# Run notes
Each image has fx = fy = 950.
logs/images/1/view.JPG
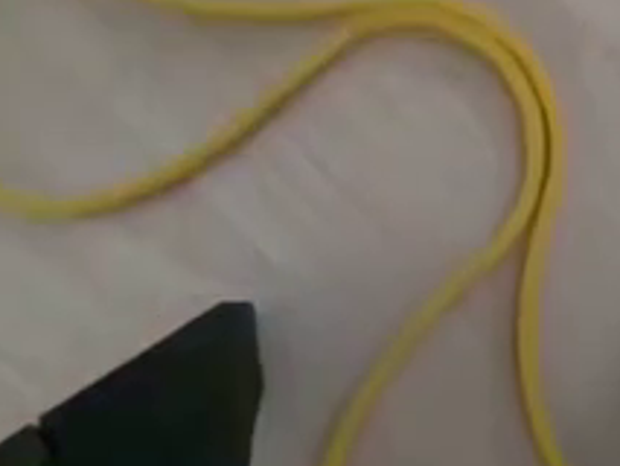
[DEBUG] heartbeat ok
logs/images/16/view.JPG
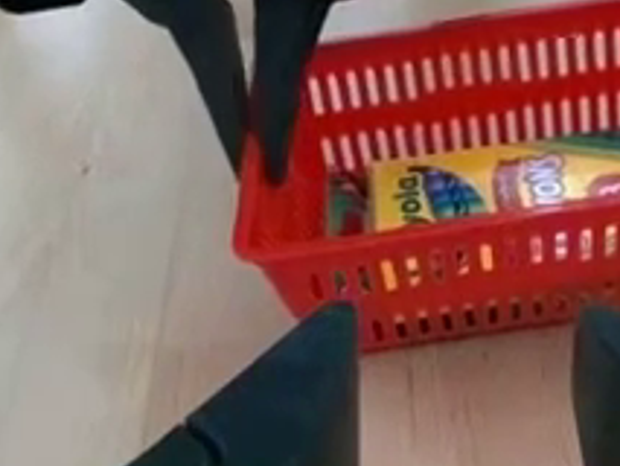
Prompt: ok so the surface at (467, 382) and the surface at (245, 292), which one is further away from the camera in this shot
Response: surface at (245, 292)

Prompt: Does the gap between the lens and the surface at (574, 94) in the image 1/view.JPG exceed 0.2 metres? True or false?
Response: false

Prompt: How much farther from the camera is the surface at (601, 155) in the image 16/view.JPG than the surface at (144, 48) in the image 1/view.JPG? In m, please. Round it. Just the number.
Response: 0.20

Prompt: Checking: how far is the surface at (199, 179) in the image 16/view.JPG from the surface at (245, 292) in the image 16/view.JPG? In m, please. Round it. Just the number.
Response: 0.08

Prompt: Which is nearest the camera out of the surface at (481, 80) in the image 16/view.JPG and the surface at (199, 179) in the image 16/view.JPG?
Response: surface at (481, 80) in the image 16/view.JPG

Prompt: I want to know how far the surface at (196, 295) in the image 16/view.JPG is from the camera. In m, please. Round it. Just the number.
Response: 0.34

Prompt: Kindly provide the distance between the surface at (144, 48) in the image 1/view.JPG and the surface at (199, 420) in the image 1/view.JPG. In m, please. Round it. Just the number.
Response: 0.05

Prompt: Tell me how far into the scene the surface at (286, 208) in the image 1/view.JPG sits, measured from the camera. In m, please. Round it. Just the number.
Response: 0.11

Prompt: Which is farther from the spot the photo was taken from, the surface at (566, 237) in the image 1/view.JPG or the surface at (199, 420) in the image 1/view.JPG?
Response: surface at (566, 237) in the image 1/view.JPG

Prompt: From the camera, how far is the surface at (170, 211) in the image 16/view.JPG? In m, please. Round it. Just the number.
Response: 0.38

